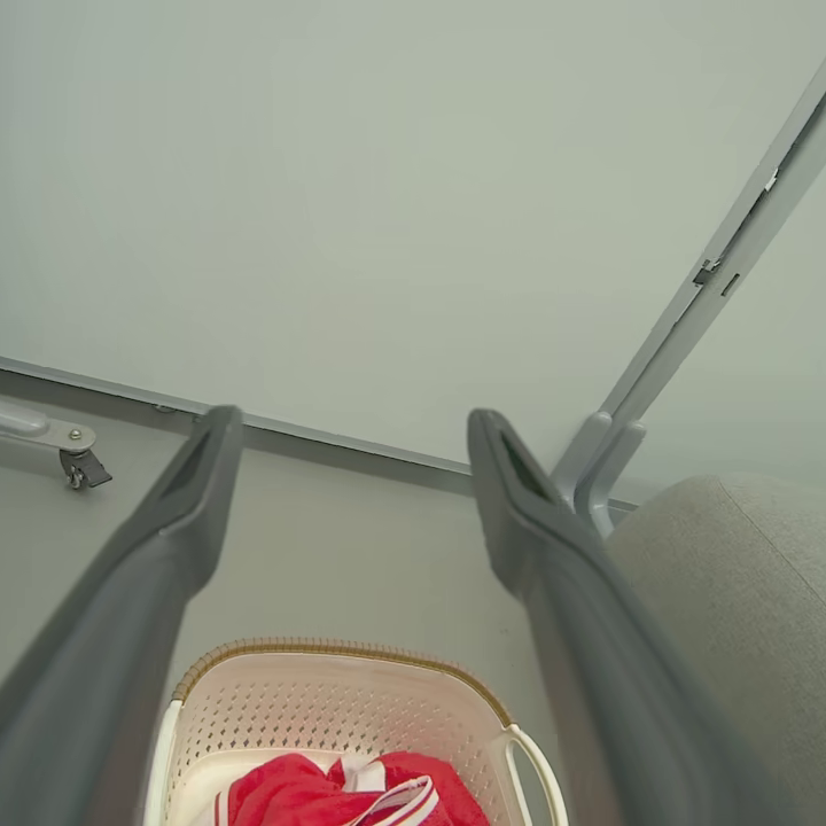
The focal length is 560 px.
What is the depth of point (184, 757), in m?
0.481
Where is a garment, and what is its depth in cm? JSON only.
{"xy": [400, 789], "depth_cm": 43.4}
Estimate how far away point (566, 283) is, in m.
0.763
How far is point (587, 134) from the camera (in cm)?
65.8
